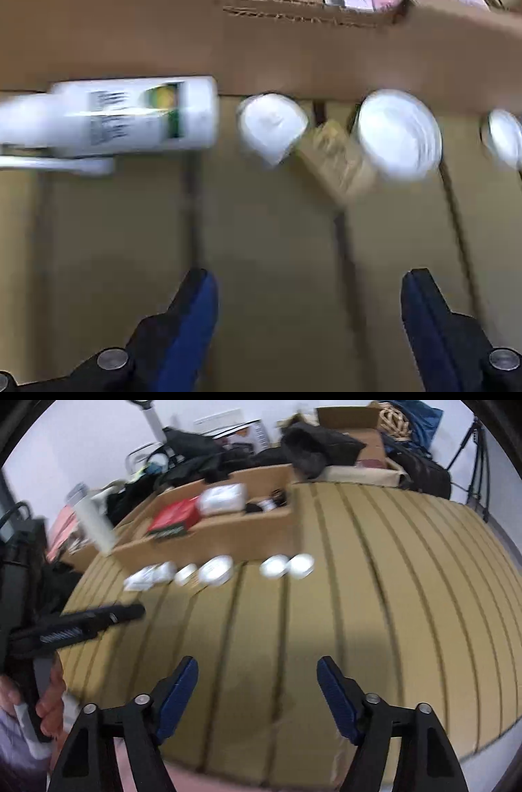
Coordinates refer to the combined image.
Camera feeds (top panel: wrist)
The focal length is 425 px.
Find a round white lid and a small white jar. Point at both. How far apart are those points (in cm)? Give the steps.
Round white lid: at (398, 139), depth ≈ 17.4 cm
Small white jar: at (273, 130), depth ≈ 16.7 cm
Gap in the image plane ≈ 5.1 cm
Depth gap = 17.4 - 16.7 = 0.7 cm
Total distance = √(gap in the image plane² + depth gap²) = √(5.1² + 0.7²) = 5.1 cm
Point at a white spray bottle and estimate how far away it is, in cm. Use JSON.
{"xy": [104, 126], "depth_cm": 13.0}
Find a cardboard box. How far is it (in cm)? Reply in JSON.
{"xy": [146, 26], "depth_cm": 12.7}
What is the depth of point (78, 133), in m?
0.128
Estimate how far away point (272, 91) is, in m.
0.175
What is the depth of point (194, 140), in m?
0.146
